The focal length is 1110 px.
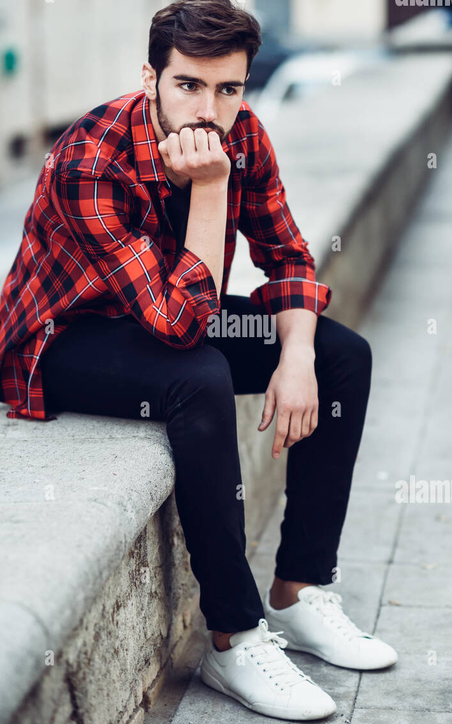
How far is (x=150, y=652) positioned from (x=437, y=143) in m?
7.75

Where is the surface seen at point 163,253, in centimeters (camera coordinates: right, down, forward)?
(-15, -26, 261)

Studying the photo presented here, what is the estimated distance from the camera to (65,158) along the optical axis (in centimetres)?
238

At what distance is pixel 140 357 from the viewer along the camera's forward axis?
2413 millimetres

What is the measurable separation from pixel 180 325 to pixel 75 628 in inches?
28.4

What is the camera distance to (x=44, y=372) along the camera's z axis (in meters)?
2.53

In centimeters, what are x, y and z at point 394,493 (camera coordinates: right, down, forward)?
(56, 44, 369)

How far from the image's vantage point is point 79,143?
240 centimetres

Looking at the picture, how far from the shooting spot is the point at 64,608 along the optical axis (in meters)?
1.76

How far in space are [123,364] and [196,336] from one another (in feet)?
0.59

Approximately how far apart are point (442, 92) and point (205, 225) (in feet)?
26.3

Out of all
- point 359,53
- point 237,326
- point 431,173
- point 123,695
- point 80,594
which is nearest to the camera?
point 80,594

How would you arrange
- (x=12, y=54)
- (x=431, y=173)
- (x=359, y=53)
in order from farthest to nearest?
(x=359, y=53) → (x=12, y=54) → (x=431, y=173)

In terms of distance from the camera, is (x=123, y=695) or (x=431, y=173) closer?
(x=123, y=695)

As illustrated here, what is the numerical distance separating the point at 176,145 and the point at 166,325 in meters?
0.38

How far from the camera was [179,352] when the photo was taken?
94.3 inches

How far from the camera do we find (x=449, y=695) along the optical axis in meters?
2.51

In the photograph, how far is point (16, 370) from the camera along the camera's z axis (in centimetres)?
257

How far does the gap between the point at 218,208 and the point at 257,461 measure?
119 centimetres

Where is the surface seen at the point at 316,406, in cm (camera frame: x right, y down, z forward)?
(21, 10, 257)

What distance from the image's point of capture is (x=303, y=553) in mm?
2709

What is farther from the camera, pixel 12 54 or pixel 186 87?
pixel 12 54

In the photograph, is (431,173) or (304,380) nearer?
(304,380)
